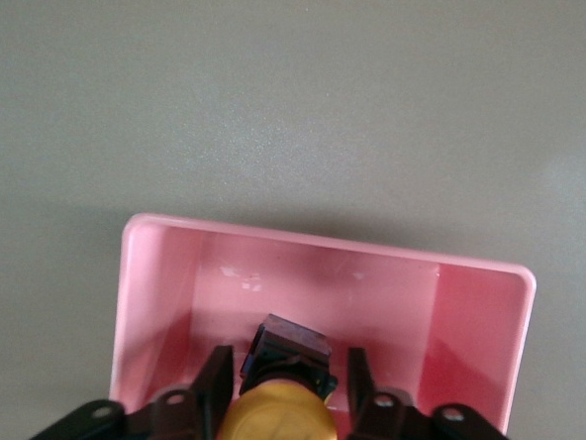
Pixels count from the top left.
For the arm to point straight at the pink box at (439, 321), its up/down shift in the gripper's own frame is 0.3 in up.
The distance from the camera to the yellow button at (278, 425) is 5.0 in.
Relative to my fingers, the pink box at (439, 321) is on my right.
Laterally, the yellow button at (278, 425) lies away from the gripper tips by 0.1 in left.
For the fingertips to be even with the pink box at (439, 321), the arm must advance 1.4 in.
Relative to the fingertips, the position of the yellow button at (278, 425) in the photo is lower.
